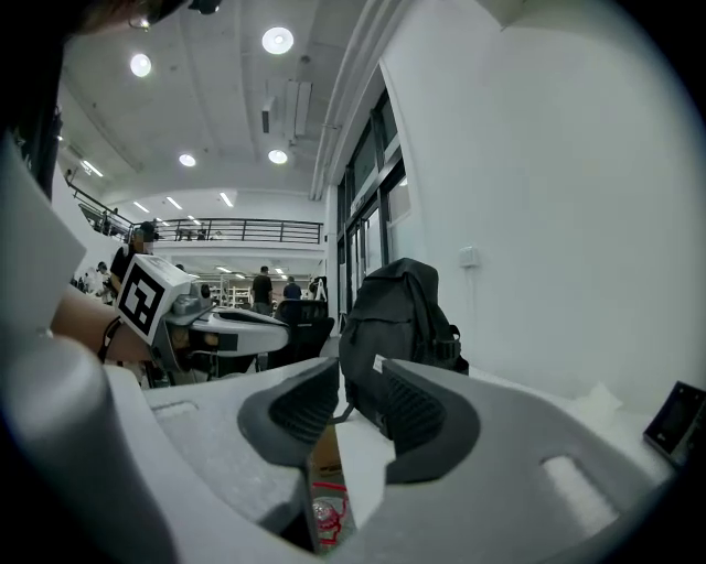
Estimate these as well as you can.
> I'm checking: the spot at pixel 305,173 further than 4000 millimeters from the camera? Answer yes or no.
yes
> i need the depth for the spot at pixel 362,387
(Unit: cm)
32.7 centimeters
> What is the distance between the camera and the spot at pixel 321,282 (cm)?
440.0 centimeters
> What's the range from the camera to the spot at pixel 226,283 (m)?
5.132 meters
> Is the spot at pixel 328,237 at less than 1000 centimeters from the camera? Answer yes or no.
yes
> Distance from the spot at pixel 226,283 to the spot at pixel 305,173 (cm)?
480.6 centimeters
